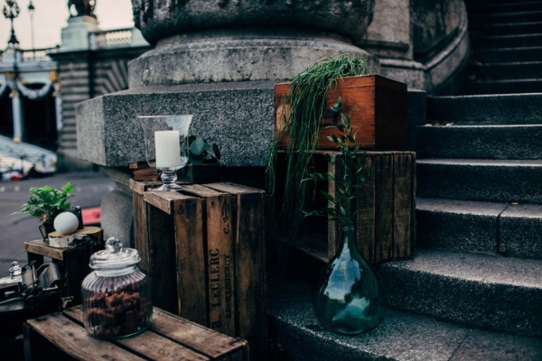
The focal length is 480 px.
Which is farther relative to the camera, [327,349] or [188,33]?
[188,33]

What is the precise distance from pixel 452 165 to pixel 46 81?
32679mm

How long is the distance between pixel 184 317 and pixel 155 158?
79cm

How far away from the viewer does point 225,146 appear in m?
3.02

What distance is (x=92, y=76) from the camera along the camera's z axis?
22766 millimetres

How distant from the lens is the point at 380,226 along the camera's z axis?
2373mm

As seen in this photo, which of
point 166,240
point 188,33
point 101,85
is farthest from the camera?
point 101,85

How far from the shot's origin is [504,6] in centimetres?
659

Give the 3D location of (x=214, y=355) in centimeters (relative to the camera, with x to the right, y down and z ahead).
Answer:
(-18, 55, 152)

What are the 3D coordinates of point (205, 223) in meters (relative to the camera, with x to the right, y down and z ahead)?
(-0.28, 0.18, 2.06)

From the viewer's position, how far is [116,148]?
3.21 metres

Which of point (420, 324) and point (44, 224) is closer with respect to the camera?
point (420, 324)

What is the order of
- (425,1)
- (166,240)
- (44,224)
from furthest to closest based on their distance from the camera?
(425,1), (44,224), (166,240)

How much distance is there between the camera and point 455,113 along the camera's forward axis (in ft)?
13.3

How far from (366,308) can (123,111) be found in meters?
2.06

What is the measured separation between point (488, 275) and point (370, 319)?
588mm

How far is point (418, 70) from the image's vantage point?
4703 mm

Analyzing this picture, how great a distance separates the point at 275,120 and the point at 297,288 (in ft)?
3.17

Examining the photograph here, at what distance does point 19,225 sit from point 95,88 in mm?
17754

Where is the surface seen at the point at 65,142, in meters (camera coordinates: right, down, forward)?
(-9.59, -1.79, 22.48)

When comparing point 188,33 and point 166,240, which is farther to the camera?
point 188,33

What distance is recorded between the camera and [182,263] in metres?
2.03

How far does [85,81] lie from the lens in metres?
22.7
